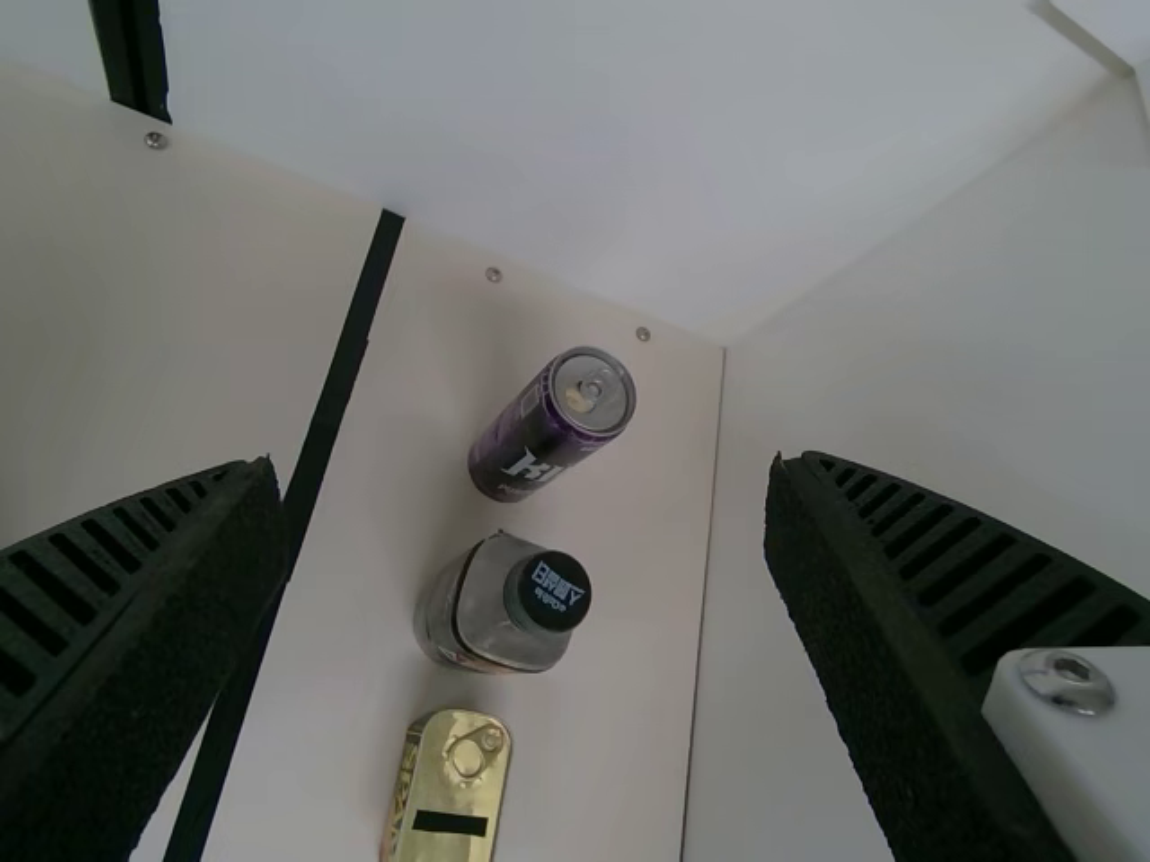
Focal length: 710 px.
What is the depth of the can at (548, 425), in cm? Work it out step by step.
Physical span ≈ 5.4 cm
Endpoints: (518, 396), (584, 459)
Span in the image = √((584 - 518)² + (459 - 396)²) = 91 px
Depth = focal length · physical span / span in the image = 710 · 5.4 / 91 = 42.1 cm
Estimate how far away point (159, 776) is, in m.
0.077
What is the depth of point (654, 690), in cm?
51.6
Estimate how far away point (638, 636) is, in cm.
52.4
